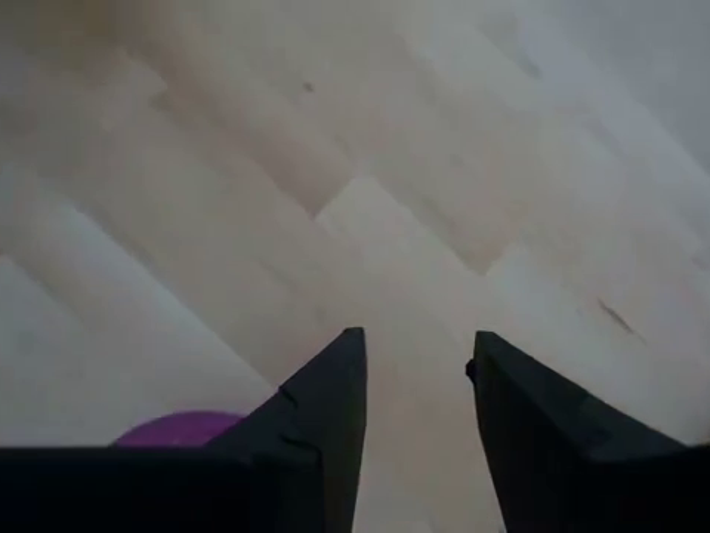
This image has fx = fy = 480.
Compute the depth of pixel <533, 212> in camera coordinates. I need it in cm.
31.3 centimeters
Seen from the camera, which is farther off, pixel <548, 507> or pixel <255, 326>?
pixel <255, 326>
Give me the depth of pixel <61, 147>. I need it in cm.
28.6 centimeters
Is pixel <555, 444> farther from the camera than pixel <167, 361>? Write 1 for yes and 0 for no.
0
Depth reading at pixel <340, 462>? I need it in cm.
7.2 centimeters
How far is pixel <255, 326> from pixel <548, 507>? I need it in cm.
23.1 centimeters
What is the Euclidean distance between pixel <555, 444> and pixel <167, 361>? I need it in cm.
25.1 centimeters
